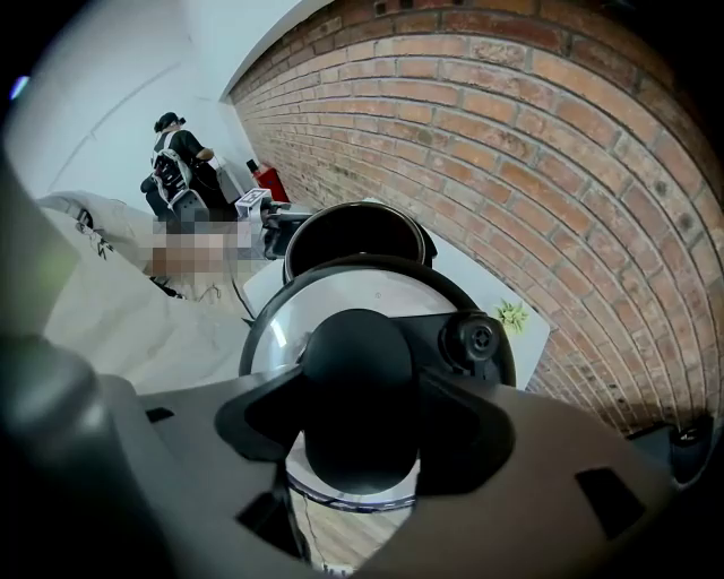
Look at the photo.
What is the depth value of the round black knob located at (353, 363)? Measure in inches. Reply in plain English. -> Along the camera's viewing axis, the round black knob located at (353, 363) is 3.6 in out.
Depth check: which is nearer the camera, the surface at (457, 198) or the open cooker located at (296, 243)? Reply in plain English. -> The nearer to the camera, of the surface at (457, 198) and the open cooker located at (296, 243), is the open cooker located at (296, 243).
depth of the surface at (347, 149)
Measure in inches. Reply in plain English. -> The surface at (347, 149) is at a depth of 23.2 in.
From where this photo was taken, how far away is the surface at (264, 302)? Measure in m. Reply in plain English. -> The camera is separated from the surface at (264, 302) by 0.487 m.
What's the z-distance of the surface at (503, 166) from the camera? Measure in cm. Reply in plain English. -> Looking through the camera, the surface at (503, 166) is about 25.7 cm away.
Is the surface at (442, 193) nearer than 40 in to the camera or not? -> Yes
